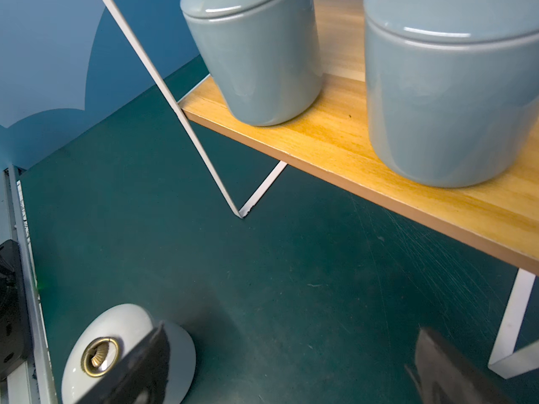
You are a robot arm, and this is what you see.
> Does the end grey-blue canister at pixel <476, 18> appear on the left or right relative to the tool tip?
right
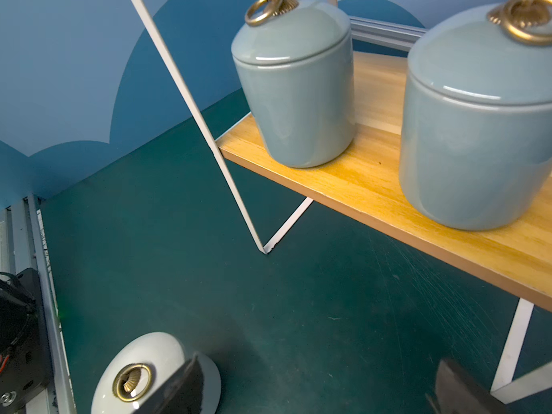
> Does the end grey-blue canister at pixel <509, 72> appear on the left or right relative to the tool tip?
right
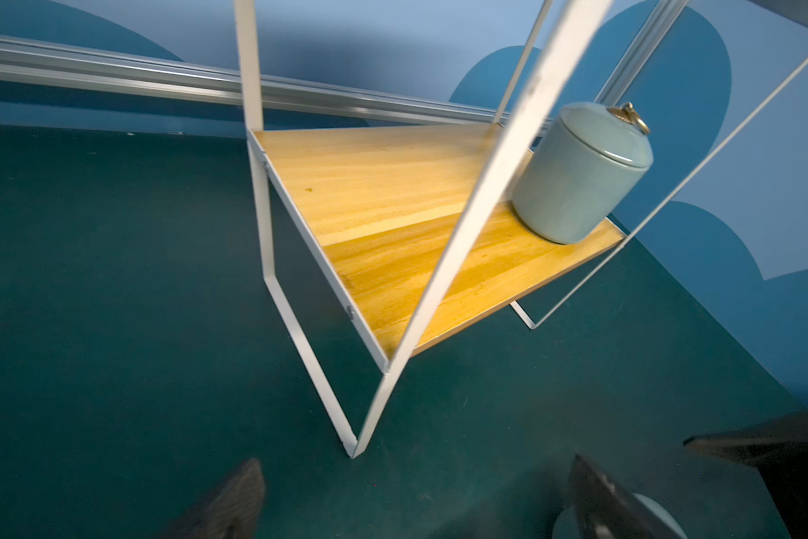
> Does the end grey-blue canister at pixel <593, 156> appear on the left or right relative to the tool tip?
right
